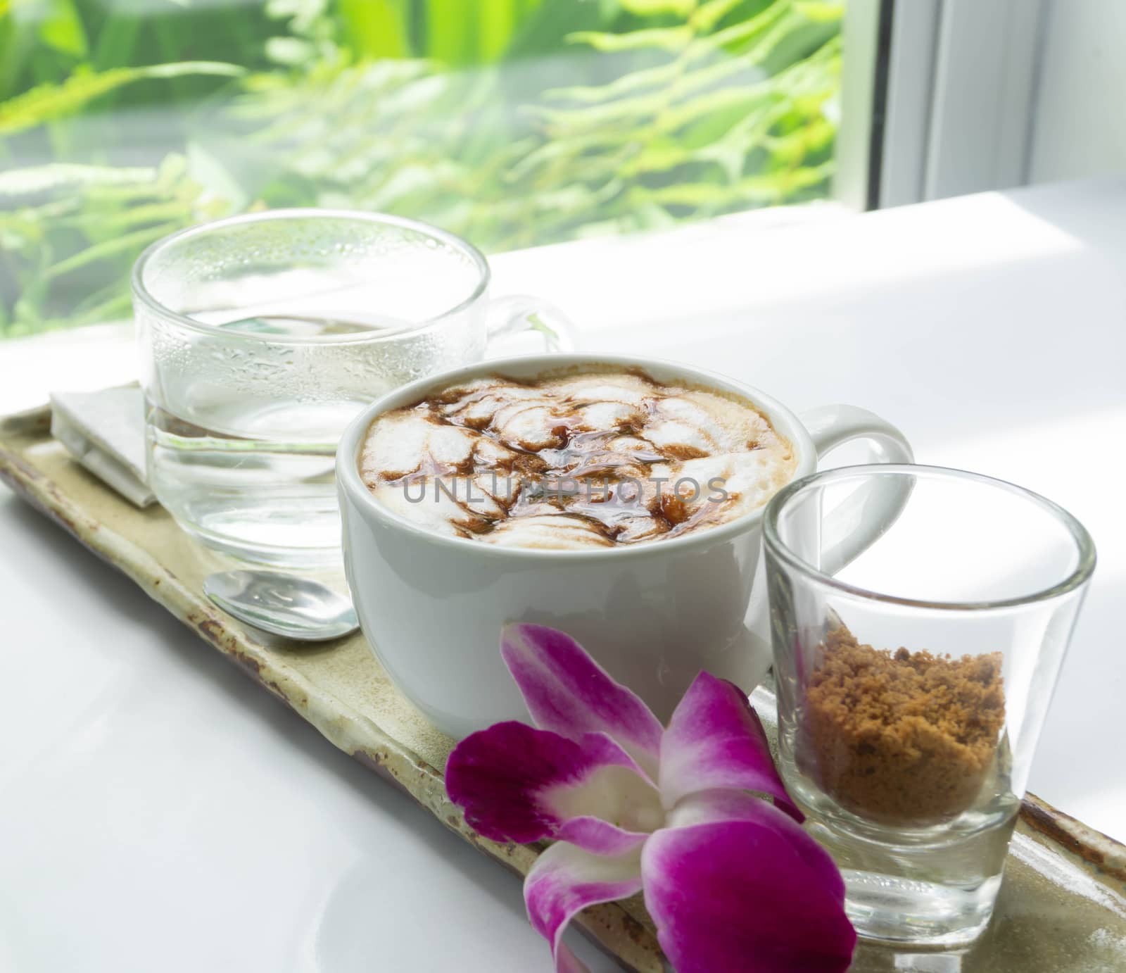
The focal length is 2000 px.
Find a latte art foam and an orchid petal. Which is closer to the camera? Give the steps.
Latte art foam: pixel (572, 462), depth ≈ 39.1 cm
Orchid petal: pixel (552, 787), depth ≈ 34.1 cm
Depths: 34.1 < 39.1
Answer: orchid petal
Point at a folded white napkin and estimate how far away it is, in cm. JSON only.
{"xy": [106, 437], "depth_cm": 49.6}
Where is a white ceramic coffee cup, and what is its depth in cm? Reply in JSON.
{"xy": [576, 589], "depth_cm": 35.3}
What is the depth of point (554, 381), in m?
0.420
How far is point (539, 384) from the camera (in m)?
0.419
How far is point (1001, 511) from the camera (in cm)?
35.4
